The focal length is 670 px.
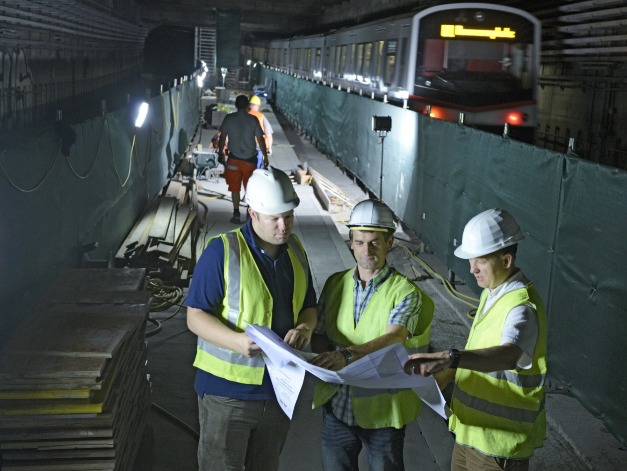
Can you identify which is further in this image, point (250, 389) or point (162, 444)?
point (162, 444)

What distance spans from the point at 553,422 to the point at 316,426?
185 cm

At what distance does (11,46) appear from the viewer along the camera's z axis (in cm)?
1316

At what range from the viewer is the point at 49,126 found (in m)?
5.95

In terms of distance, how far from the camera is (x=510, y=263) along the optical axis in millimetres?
3084

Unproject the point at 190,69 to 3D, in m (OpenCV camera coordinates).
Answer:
(-9.28, -12.50, 50.10)

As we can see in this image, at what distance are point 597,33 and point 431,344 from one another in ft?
39.7

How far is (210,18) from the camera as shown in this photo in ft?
150

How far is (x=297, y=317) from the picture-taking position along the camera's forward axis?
3371mm

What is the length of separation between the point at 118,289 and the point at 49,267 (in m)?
1.36

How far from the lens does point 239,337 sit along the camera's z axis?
298cm

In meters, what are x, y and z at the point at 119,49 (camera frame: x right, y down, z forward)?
(-9.31, -8.91, 31.83)

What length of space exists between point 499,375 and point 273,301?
1098mm

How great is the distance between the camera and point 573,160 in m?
5.37

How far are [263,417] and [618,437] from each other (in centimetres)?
273

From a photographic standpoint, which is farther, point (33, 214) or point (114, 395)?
point (33, 214)

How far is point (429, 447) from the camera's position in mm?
4787

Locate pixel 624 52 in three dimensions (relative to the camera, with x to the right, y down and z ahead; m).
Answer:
(6.84, -4.02, 14.66)

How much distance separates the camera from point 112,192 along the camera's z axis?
8.59 metres

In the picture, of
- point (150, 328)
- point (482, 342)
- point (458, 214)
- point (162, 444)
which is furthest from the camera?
point (458, 214)

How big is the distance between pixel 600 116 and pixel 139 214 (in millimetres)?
12928

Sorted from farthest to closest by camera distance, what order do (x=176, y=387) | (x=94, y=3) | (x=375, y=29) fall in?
(x=94, y=3) → (x=375, y=29) → (x=176, y=387)

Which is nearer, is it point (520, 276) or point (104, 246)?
point (520, 276)
